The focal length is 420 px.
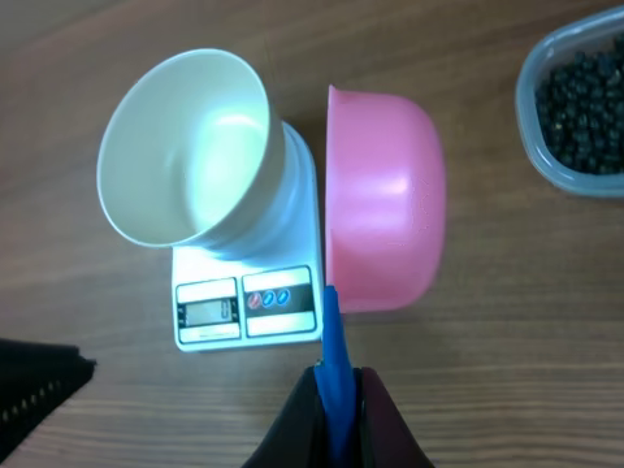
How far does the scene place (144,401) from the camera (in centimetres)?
42.3

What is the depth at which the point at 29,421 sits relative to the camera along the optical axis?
0.251 meters

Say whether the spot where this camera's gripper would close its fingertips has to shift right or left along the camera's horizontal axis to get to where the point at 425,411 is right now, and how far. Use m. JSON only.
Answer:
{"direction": "right", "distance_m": 0.080}

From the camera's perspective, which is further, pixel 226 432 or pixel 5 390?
pixel 226 432

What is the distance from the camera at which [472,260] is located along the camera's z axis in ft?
1.058

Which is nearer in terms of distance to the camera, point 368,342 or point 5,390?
point 5,390

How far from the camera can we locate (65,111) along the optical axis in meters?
0.586

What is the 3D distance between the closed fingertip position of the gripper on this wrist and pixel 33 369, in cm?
22.7

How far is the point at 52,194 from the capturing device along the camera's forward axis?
557 millimetres

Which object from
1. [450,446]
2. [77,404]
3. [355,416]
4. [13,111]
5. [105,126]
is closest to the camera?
[355,416]

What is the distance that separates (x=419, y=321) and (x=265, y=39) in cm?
34.3

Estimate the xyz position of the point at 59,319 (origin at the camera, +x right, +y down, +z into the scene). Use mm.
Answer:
(-287, 97, 499)

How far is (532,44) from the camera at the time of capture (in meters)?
0.340

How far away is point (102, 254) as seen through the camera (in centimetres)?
49.4

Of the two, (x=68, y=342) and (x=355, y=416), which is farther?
(x=68, y=342)

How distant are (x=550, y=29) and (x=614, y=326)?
24.4cm

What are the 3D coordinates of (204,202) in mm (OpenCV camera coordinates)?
(-99, -30, 402)

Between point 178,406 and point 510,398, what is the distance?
294 mm

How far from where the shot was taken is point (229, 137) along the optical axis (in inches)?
15.83

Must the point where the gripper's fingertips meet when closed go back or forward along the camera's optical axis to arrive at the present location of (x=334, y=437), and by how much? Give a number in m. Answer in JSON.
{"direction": "back", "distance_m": 0.021}

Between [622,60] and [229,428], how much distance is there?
0.414 m

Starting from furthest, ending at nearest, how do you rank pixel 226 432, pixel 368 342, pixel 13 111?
pixel 13 111
pixel 226 432
pixel 368 342

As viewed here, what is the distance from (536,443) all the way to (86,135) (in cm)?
58.7

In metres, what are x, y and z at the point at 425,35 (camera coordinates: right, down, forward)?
(0.106, -0.185, 0.384)

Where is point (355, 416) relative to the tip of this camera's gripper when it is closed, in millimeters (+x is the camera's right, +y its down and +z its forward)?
(1, -1, -19)

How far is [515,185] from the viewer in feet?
1.055

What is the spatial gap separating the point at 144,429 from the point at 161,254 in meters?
0.172
